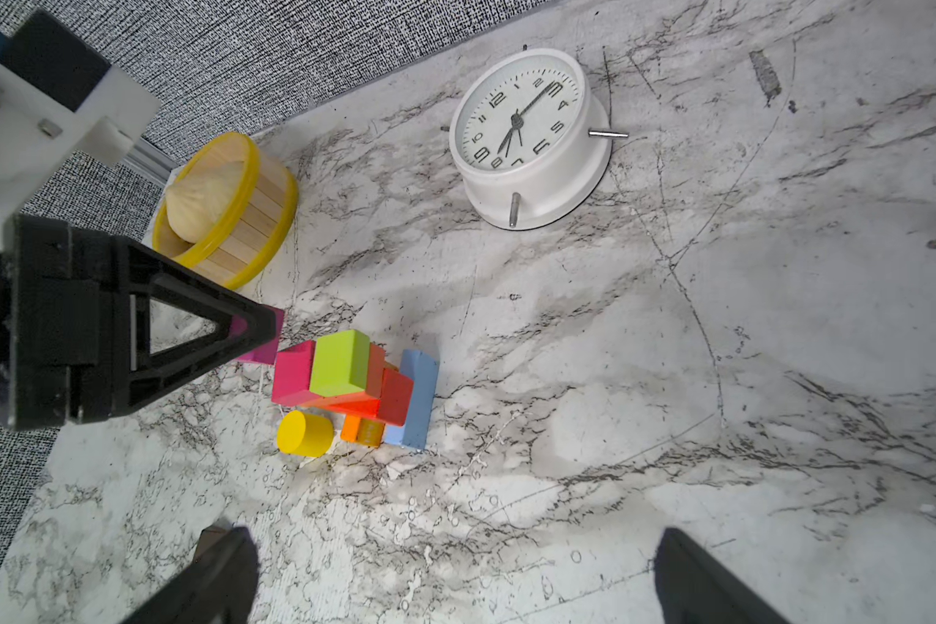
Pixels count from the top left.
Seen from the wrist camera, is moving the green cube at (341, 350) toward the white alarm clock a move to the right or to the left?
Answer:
Right.
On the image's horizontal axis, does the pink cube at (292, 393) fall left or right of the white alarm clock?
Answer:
Left.
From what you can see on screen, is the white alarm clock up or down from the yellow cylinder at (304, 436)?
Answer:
Up.
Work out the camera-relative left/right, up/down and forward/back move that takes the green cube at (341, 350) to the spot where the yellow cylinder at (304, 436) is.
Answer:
Left by 4.8 centimeters, then down by 6.5 centimeters, then forward by 7.3 centimeters.
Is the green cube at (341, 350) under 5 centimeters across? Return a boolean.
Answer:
True
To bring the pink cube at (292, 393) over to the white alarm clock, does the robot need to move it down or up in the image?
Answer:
Up.
